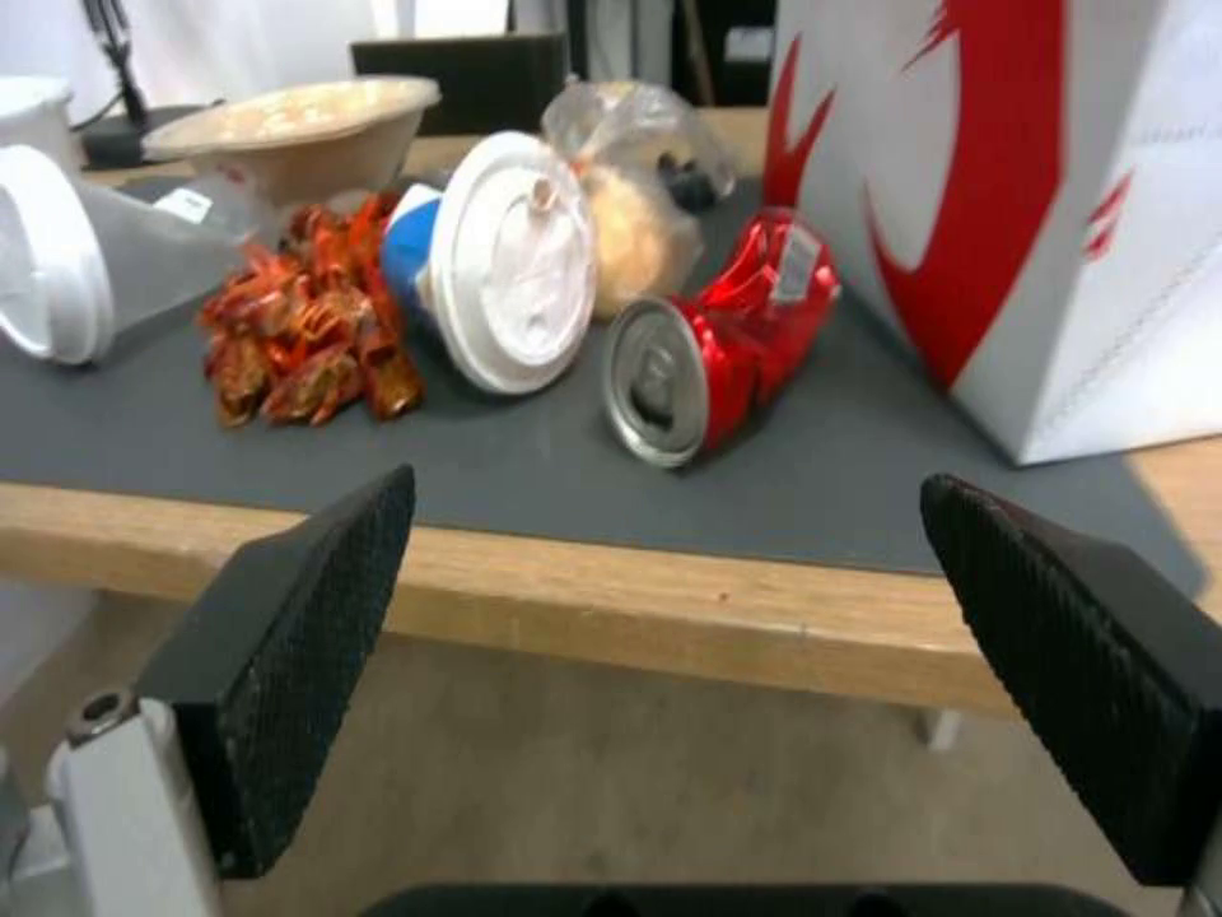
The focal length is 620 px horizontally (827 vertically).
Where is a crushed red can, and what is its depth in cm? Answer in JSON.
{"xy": [719, 338], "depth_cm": 24.2}
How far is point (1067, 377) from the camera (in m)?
0.233
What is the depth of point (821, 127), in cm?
36.4
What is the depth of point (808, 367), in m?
0.315
